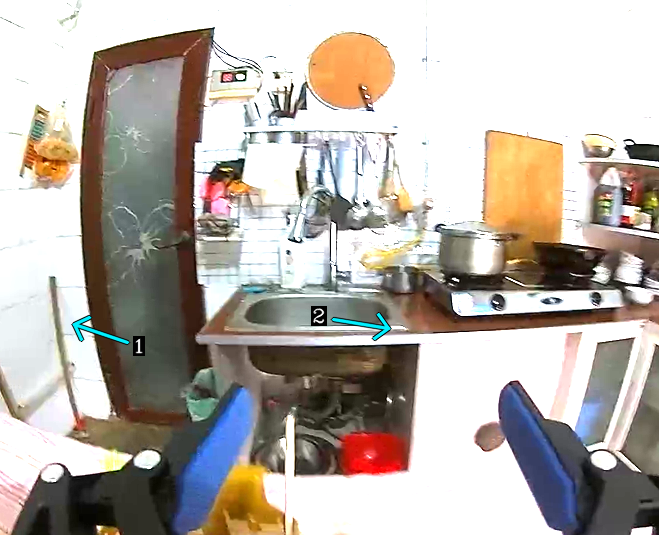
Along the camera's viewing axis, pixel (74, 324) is 1.55 metres out.
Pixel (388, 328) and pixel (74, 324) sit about 1.59 metres from each other.
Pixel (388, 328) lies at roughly 1.00 metres from the camera.
